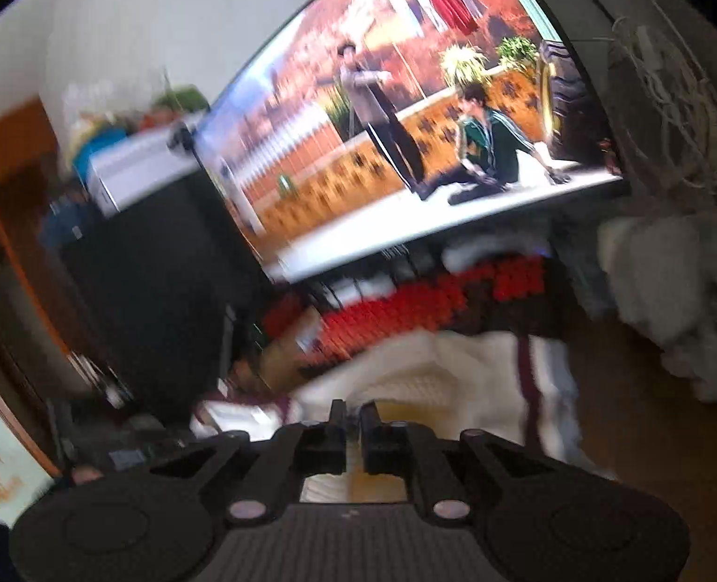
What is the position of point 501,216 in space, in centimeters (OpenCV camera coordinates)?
(14.3, -7.7, 32.6)

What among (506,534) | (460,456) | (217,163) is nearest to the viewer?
(506,534)

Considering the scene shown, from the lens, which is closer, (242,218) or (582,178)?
(582,178)

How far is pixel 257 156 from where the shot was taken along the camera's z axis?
48.7cm

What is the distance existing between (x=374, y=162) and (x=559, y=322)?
0.260 metres

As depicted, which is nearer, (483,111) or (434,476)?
(434,476)

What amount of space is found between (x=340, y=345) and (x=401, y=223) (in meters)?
0.170

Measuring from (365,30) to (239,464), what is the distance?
39.7 centimetres

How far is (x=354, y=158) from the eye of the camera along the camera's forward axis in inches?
15.59

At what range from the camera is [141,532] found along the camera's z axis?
0.131 feet

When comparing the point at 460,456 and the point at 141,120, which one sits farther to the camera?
the point at 141,120

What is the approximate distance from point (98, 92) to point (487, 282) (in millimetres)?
920

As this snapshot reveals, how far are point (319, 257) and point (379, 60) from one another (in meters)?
0.289

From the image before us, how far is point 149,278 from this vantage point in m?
0.529

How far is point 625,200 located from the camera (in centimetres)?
24.9

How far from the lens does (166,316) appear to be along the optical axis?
544 mm

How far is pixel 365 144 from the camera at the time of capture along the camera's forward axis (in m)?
0.377

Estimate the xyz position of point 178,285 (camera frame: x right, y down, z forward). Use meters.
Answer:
(-0.319, -0.015, 0.564)

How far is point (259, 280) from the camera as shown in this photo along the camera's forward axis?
0.640 m

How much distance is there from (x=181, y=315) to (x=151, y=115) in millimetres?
441

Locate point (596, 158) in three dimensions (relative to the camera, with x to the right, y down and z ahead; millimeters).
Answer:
(209, -123, 243)

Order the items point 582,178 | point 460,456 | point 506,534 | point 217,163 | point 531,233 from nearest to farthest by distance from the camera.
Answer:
point 506,534
point 460,456
point 582,178
point 531,233
point 217,163

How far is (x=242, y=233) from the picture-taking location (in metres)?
0.604
